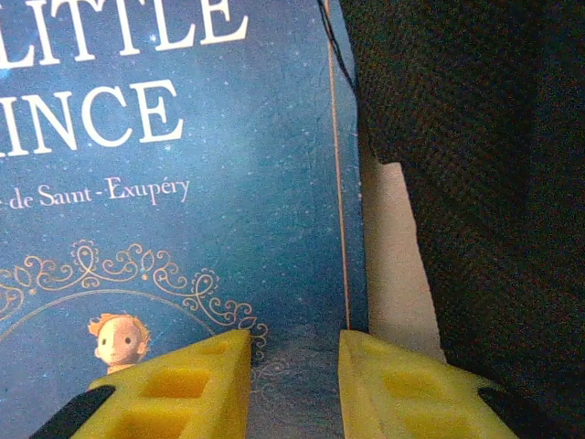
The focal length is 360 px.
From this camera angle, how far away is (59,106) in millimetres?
84

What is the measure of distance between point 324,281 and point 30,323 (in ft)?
0.26

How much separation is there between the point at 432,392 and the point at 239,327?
47 millimetres

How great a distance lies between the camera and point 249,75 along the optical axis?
0.08 m

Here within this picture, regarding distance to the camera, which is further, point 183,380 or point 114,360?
point 114,360

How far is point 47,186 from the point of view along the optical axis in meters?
0.09

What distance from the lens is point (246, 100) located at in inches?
3.19

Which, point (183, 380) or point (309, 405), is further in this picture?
point (309, 405)

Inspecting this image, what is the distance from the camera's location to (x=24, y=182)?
8.7 cm

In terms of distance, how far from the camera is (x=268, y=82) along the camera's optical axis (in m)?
0.08

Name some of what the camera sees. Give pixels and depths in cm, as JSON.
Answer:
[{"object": "cover", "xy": [164, 182], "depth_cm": 8.5}]

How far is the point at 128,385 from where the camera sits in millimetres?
65

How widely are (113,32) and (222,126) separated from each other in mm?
32

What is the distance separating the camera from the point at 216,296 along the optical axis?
90 mm

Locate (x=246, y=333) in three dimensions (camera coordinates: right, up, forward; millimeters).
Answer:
(-11, -28, 88)

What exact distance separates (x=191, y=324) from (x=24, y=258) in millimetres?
46

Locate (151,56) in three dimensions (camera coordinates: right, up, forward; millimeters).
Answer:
(-31, 37, 80)
